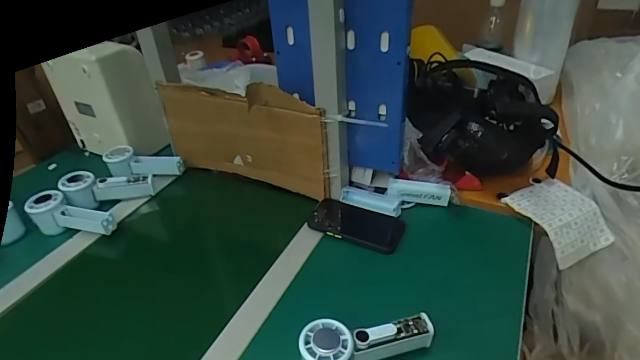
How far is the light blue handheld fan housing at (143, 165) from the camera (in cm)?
79.5
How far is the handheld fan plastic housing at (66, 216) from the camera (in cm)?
67.2
